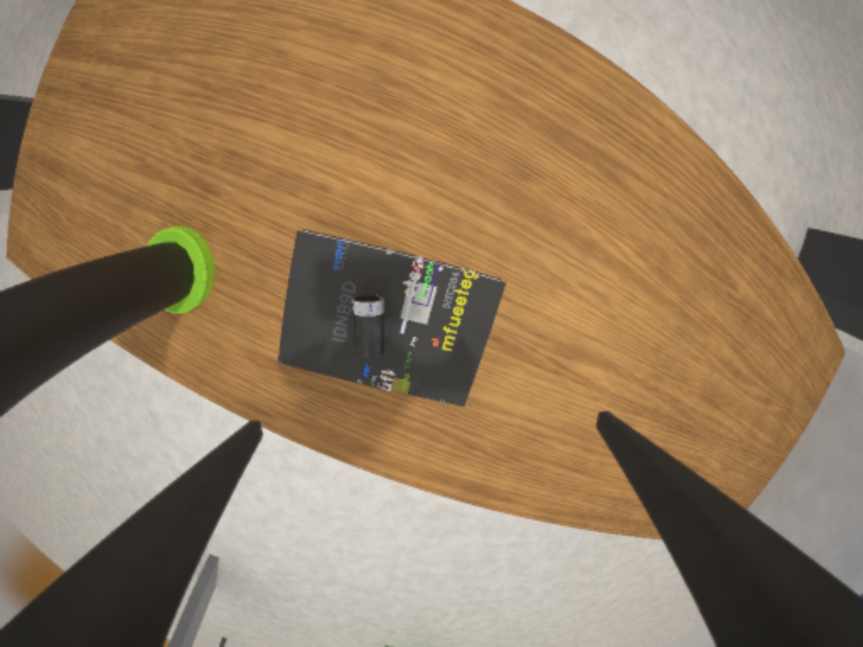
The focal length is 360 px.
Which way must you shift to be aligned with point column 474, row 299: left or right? right
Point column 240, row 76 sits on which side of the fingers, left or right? left
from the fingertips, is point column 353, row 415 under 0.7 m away yep
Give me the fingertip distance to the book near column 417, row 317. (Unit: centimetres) 23 cm
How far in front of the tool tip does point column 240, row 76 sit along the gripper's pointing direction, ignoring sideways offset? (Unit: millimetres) 236 mm
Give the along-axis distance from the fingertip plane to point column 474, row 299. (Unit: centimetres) 22 cm
